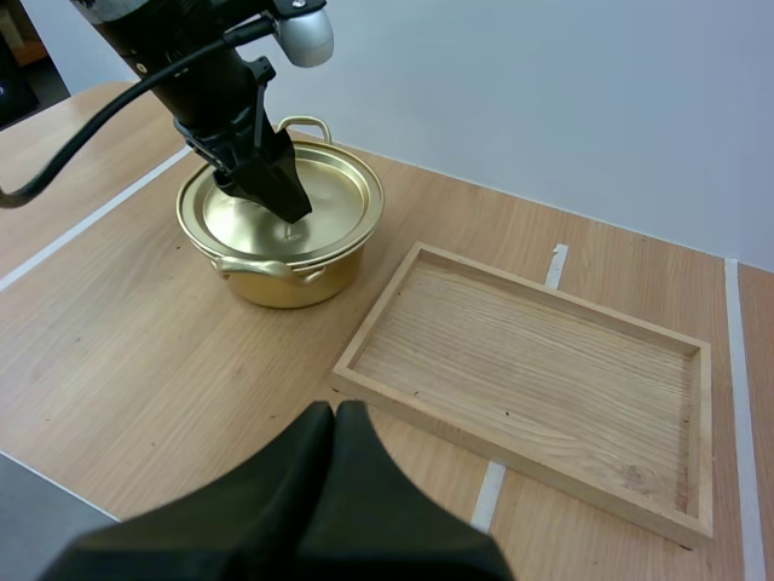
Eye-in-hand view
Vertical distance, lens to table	31.9 centimeters
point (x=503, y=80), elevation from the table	12.2 centimeters
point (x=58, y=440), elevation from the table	0.0 centimeters
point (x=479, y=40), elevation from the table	15.2 centimeters
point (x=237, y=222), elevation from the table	7.2 centimeters
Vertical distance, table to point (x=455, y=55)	13.4 centimeters
